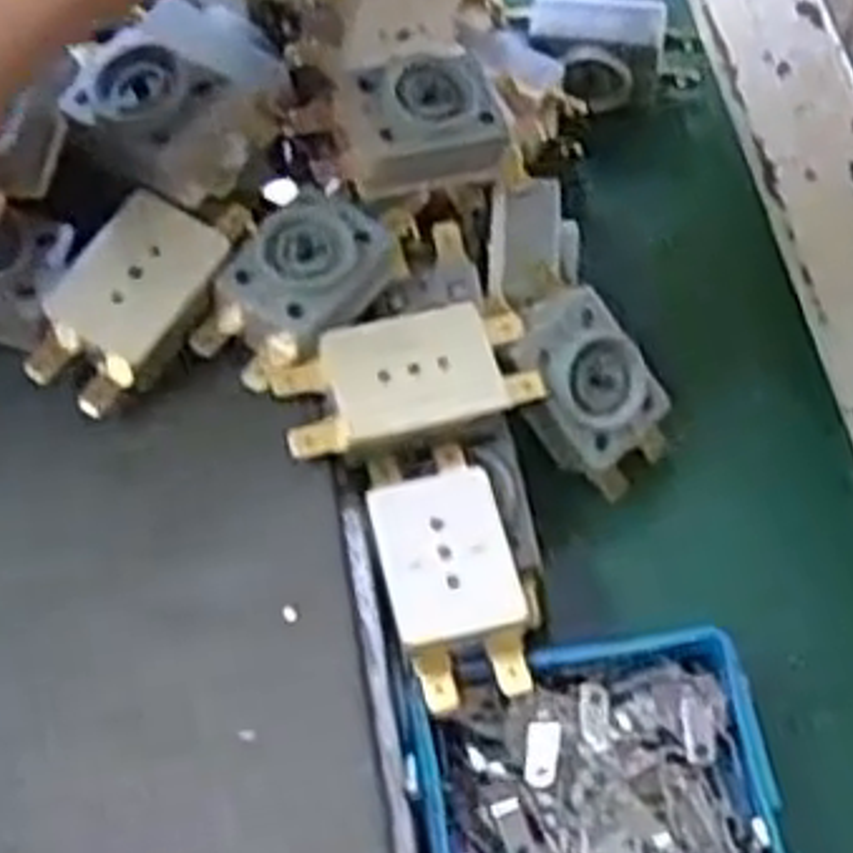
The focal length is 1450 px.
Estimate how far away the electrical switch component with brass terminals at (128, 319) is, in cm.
33.4
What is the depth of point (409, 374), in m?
0.324
